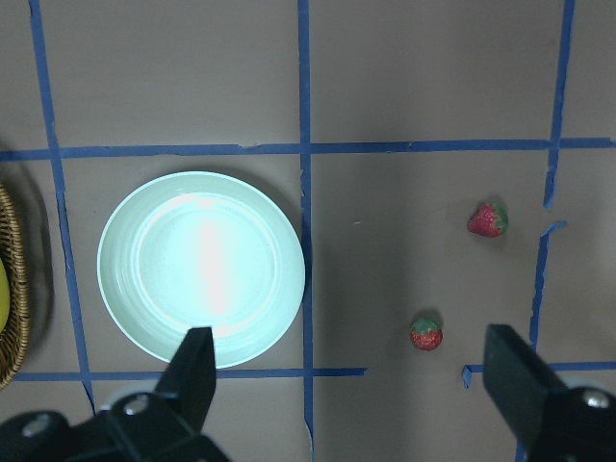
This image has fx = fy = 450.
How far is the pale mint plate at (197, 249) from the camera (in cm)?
42.8
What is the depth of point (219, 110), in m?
0.420
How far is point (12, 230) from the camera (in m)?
0.413
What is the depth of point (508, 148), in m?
0.431
